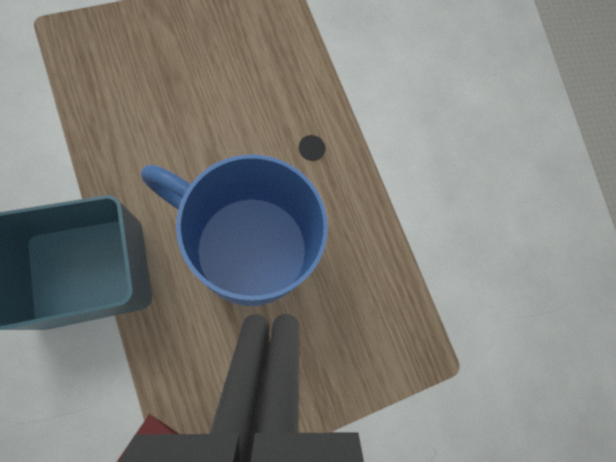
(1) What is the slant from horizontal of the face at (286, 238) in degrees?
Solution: 0
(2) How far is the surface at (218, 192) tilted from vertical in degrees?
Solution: 1
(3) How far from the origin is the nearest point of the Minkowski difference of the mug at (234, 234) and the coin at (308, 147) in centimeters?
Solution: 4.6
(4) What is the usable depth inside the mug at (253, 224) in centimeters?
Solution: 7.7
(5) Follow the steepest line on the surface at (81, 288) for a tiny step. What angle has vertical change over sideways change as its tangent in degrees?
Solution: 0
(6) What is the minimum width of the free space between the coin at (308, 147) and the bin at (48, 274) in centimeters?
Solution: 13.4
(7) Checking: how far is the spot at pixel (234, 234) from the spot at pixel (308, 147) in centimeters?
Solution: 9.4
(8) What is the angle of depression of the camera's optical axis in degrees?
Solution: 74
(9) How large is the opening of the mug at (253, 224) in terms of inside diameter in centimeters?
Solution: 8.0
